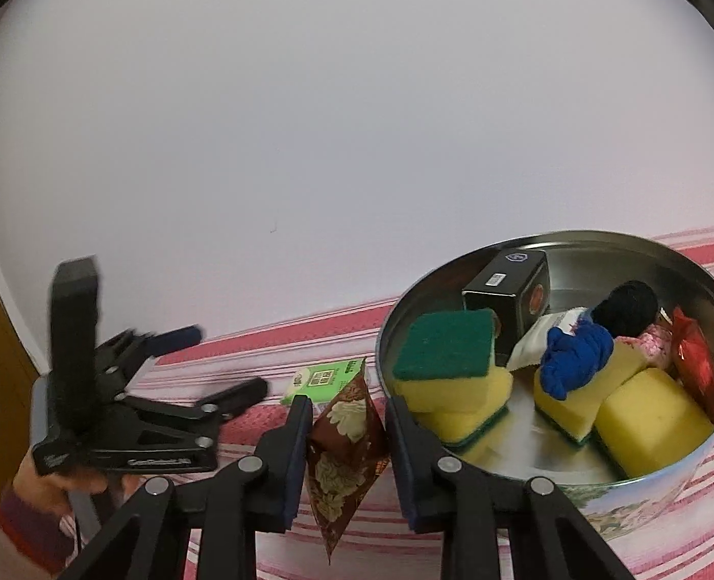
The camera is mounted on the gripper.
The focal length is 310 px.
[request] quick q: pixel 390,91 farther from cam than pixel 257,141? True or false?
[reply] False.
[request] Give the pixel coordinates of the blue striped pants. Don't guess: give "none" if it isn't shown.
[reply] none
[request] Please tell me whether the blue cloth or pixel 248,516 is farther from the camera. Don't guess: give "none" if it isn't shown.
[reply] The blue cloth.
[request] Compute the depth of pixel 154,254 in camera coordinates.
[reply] Around 50.3 centimetres.
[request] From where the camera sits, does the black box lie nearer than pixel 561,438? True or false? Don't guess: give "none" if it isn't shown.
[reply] False.
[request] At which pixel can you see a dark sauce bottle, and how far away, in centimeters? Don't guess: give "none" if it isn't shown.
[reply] none
